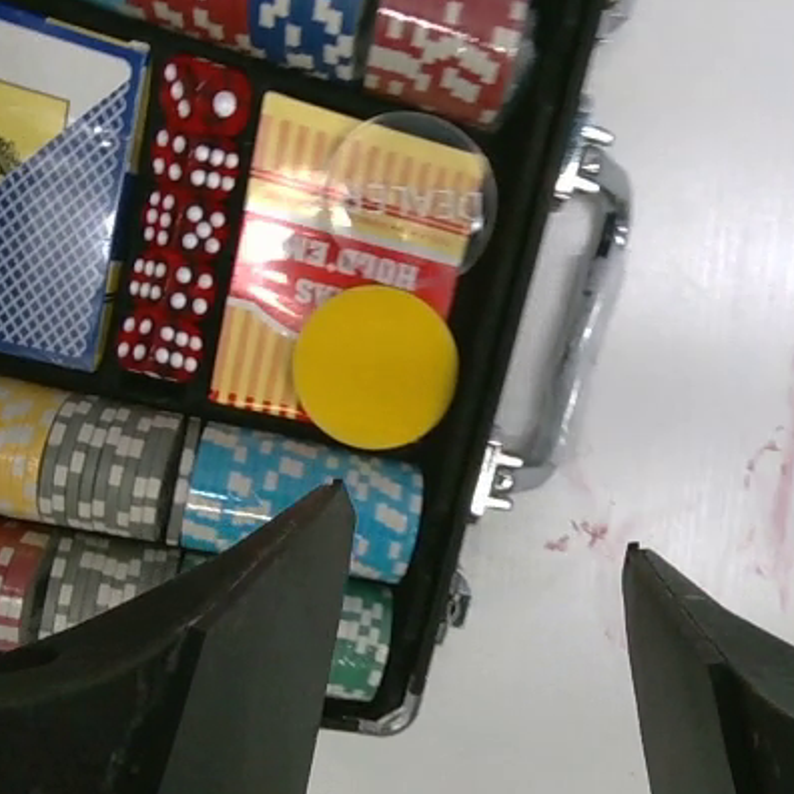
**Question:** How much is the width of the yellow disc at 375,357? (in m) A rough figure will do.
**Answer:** 0.05 m

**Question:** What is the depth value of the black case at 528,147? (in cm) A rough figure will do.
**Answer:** 23 cm

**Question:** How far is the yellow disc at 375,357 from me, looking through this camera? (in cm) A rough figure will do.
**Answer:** 24 cm

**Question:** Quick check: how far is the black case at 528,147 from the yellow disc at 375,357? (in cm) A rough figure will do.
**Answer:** 8 cm

